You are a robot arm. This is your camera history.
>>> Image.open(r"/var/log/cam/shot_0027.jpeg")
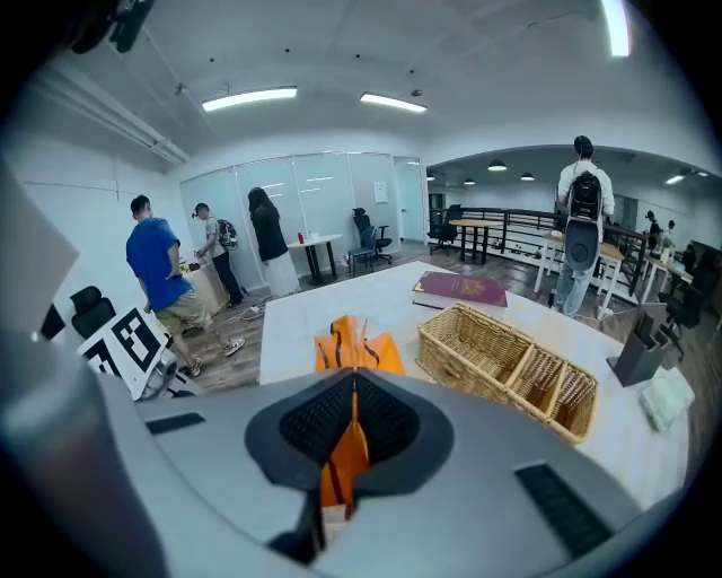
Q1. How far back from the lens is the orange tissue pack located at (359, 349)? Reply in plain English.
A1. In this image, the depth of the orange tissue pack located at (359, 349) is roughly 0.12 m.

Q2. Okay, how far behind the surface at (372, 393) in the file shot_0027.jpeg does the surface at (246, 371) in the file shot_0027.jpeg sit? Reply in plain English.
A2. The depth of the surface at (246, 371) in the file shot_0027.jpeg exceeds that of the surface at (372, 393) in the file shot_0027.jpeg by 1.16 m.

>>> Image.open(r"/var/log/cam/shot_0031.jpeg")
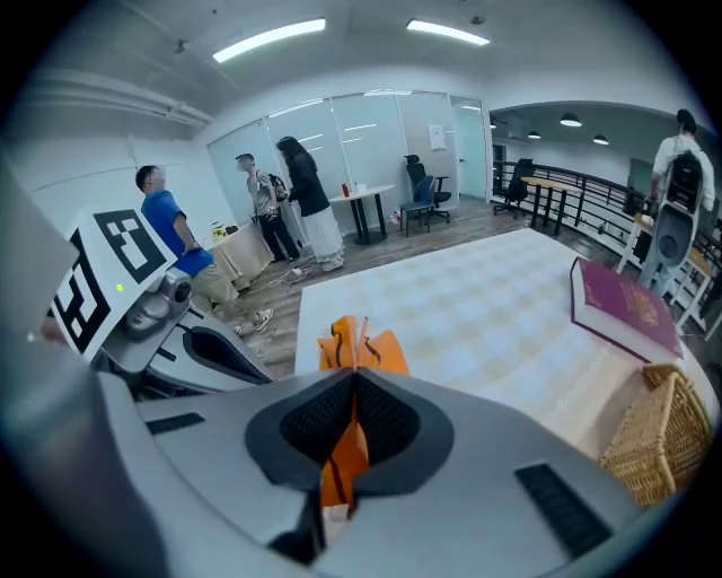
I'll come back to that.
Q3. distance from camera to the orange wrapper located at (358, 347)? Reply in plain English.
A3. The orange wrapper located at (358, 347) appears at a camera distance of 0.12 m.

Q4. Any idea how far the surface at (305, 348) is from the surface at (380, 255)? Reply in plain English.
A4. The 3D distance between the surface at (305, 348) and the surface at (380, 255) comes to 2.03 m.

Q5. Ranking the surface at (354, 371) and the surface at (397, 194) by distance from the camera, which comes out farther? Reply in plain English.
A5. Looking at the surface at (354, 371) and the surface at (397, 194), the one further back is the surface at (397, 194).

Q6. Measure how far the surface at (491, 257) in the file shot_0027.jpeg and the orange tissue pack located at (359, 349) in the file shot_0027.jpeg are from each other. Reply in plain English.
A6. The direct distance between the surface at (491, 257) in the file shot_0027.jpeg and the orange tissue pack located at (359, 349) in the file shot_0027.jpeg works out to 4.15 m.

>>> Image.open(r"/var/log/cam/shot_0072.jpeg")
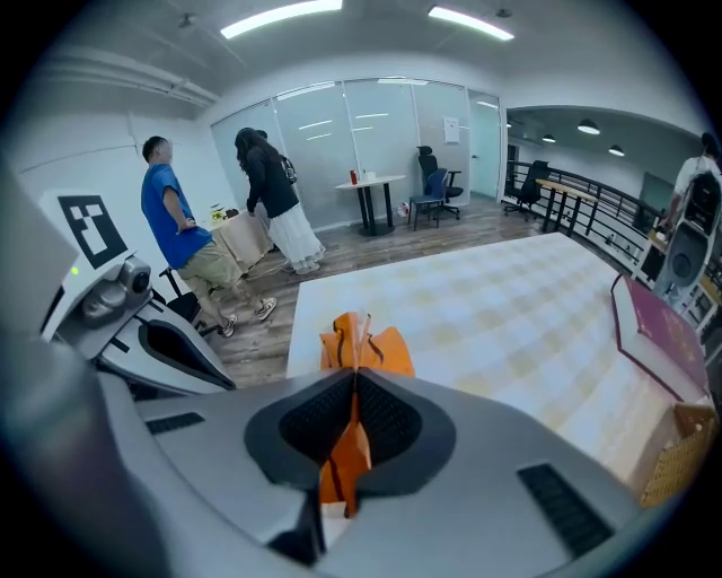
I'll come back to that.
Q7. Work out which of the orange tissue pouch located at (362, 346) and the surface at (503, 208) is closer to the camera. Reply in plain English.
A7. In the depth comparison of the orange tissue pouch located at (362, 346) and the surface at (503, 208), the closer one is the orange tissue pouch located at (362, 346).

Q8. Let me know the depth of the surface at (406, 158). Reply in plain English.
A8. By my estimate, the surface at (406, 158) is 2.46 m from the camera.

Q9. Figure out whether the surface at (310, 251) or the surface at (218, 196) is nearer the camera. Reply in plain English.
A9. For the surface at (218, 196) versus the surface at (310, 251), closer to the camera is the surface at (310, 251).

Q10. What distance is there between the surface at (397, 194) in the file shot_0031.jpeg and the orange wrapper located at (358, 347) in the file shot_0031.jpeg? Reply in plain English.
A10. The distance of the surface at (397, 194) in the file shot_0031.jpeg from the orange wrapper located at (358, 347) in the file shot_0031.jpeg is about 3.39 m.

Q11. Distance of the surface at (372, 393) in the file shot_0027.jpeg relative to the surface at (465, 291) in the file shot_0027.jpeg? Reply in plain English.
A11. Going straight from the surface at (465, 291) in the file shot_0027.jpeg to the surface at (372, 393) in the file shot_0027.jpeg covers 0.48 m.

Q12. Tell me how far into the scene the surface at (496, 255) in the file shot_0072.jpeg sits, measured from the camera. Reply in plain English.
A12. From the lens, the surface at (496, 255) in the file shot_0072.jpeg is about 0.31 m away.

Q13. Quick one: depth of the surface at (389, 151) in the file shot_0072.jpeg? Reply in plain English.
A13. The surface at (389, 151) in the file shot_0072.jpeg lies at roughly 2.38 m from the camera.

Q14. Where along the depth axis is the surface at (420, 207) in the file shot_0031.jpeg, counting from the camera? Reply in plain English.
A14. The surface at (420, 207) in the file shot_0031.jpeg has a depth from the camera of 2.38 m.

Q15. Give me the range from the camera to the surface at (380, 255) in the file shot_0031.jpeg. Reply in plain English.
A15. By my estimate, the surface at (380, 255) in the file shot_0031.jpeg is 2.20 m from the camera.

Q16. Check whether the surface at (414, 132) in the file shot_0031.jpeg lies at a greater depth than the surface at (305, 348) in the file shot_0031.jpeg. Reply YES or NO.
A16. YES

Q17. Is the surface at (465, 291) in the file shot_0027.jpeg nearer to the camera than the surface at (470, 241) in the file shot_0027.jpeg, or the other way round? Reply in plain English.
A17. Comparing the surface at (470, 241) in the file shot_0027.jpeg with the surface at (465, 291) in the file shot_0027.jpeg, the nearer to the camera is the surface at (465, 291) in the file shot_0027.jpeg.

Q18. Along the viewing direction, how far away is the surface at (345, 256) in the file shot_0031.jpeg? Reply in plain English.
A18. The camera depth at the surface at (345, 256) in the file shot_0031.jpeg is 2.41 m.

